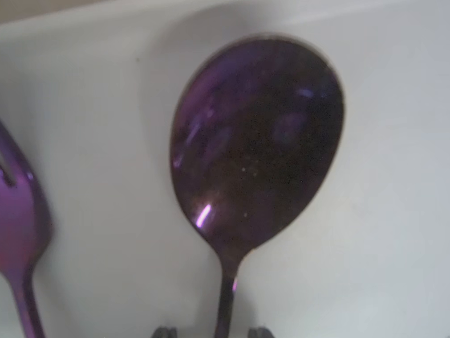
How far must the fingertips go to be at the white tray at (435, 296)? Estimated at 2.9in.
